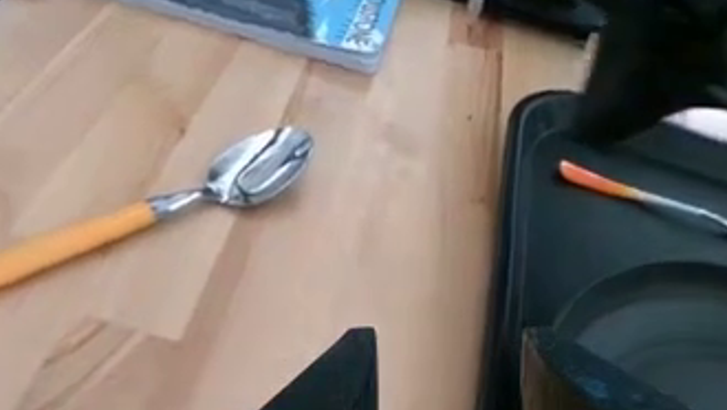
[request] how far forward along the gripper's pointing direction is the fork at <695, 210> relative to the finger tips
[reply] 35.2 centimeters.
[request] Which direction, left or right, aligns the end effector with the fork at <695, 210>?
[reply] Right.
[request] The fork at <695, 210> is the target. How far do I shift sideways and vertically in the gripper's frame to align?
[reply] 19.0 centimeters right, then 9.9 centimeters down.
